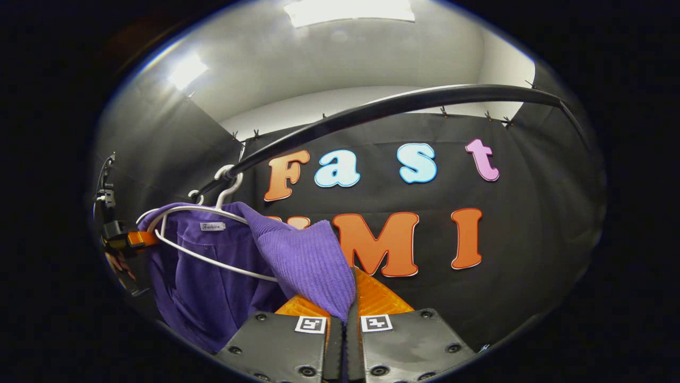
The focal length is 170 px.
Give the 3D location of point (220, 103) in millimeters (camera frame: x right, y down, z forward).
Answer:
(-1926, -1652, 1807)

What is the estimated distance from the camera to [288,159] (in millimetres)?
1007

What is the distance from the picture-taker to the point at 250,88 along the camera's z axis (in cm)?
170.1

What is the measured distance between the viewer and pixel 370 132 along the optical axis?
92.3 cm

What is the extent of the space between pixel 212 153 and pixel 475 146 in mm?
1654

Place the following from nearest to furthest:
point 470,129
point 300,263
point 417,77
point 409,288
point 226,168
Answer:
point 300,263 → point 226,168 → point 409,288 → point 470,129 → point 417,77

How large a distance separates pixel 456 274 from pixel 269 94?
2.958 metres

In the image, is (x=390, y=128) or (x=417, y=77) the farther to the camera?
(x=417, y=77)

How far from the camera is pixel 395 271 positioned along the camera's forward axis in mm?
638

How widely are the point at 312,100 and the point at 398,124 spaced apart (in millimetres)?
1559

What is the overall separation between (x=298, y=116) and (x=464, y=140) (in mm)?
1798

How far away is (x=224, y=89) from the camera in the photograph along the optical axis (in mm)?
1518

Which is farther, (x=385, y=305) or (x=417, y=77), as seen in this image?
(x=417, y=77)

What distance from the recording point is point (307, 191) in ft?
2.906

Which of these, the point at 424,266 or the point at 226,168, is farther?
the point at 424,266

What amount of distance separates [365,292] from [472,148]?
40.28 inches

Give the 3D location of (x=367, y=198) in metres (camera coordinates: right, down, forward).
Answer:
(0.124, 0.013, 0.784)

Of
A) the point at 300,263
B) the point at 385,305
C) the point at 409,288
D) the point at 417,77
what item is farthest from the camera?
the point at 417,77

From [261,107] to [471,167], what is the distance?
2858 millimetres

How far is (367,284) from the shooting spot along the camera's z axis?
10.5 centimetres

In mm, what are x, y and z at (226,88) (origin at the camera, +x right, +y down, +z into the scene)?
(-1635, -1721, 1520)

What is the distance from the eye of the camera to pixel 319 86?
1.908 meters

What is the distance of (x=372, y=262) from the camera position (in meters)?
0.678
